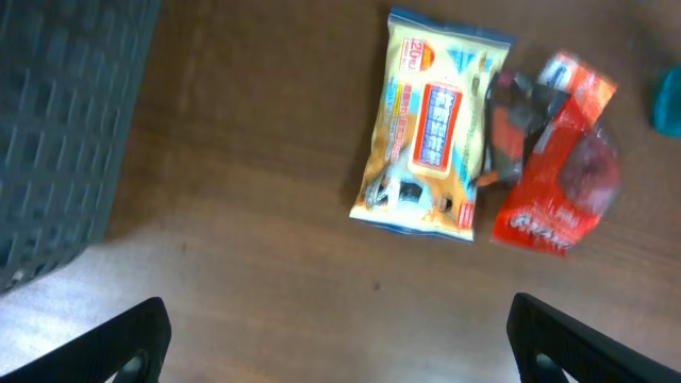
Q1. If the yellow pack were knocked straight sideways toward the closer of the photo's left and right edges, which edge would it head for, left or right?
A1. right

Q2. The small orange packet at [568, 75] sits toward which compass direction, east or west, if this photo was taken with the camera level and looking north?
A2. east

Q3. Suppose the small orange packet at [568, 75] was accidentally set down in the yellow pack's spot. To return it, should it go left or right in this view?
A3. right

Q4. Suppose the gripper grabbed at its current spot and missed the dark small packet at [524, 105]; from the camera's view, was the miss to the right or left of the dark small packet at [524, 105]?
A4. left

